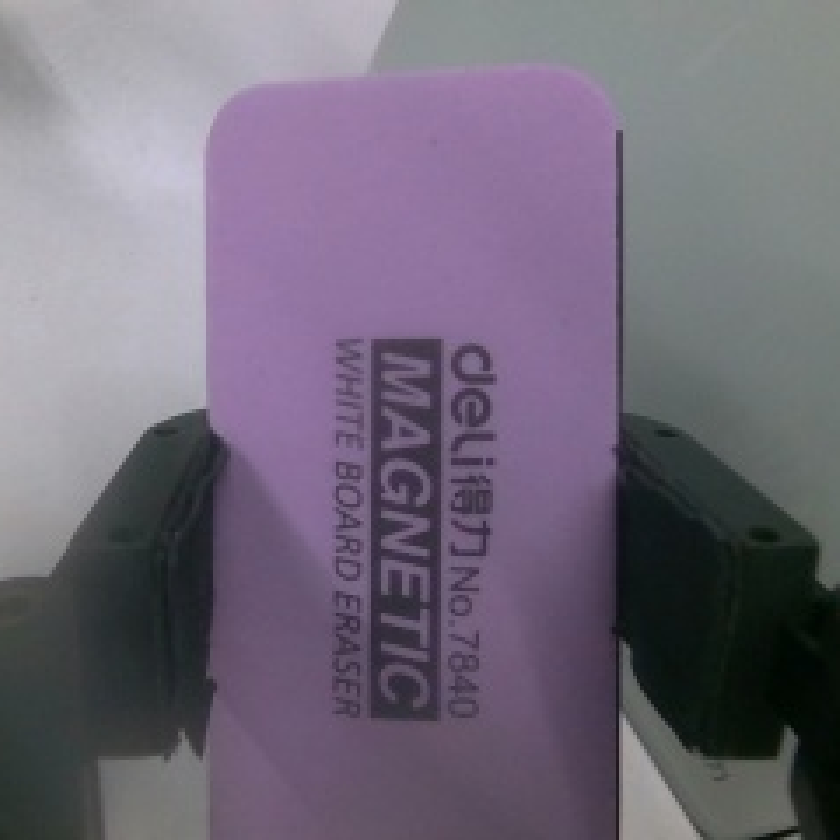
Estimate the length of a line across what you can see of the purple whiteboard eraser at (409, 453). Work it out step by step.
Physical size ≈ 4.4 cm
Opposite edges: (232, 453), (614, 453)
Size in pixels = 614 − 232 = 382 px
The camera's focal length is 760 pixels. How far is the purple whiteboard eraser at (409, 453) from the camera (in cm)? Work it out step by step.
Distance from the camera = focal length × physical size / size in pixels = 760 × 4.4 / 382 = 8.8 cm
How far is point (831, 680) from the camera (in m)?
0.063
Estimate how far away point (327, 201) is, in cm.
8.9
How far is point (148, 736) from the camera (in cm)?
7.3
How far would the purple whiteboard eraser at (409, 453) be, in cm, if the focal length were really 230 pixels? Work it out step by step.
Distance from the camera = focal length × physical size / size in pixels = 230 × 4.4 / 382 = 2.6 cm
